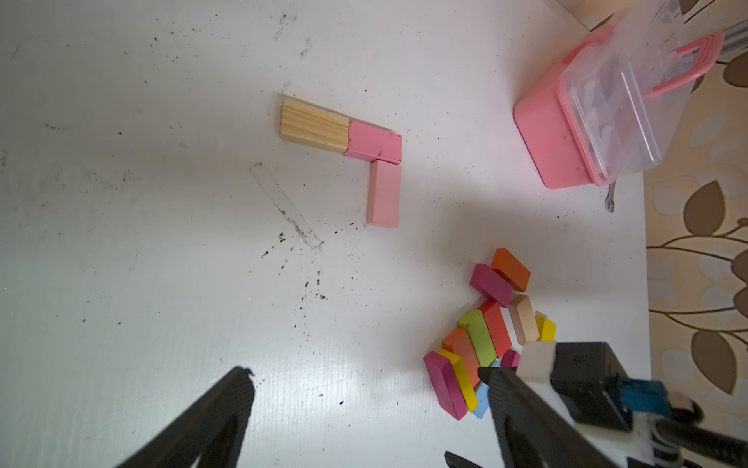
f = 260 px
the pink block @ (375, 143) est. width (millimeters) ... 33
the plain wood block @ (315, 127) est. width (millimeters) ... 33
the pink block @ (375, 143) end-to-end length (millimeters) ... 57
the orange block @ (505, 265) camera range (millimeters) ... 337
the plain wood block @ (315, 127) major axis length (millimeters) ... 59
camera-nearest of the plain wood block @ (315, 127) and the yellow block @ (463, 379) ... plain wood block
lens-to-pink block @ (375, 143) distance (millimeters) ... 258
